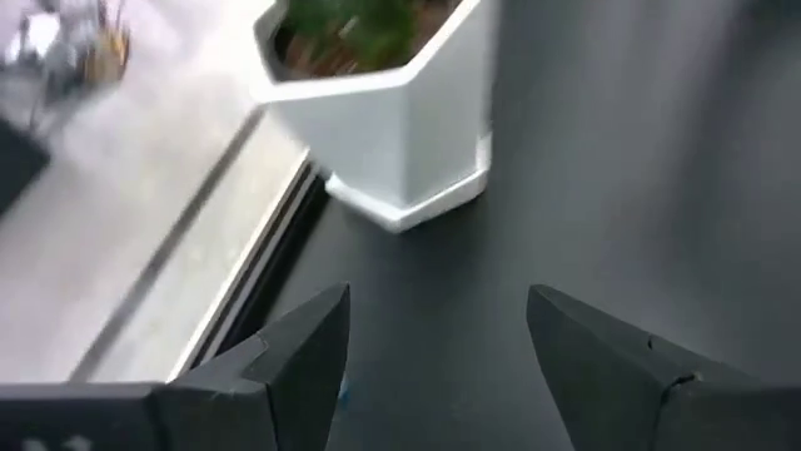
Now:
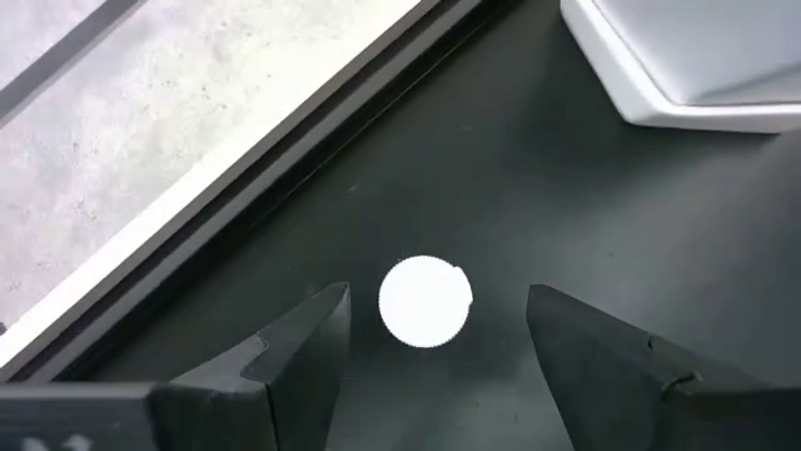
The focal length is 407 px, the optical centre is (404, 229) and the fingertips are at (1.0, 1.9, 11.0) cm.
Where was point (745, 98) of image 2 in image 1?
[435, 189]
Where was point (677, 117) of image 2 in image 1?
[411, 214]
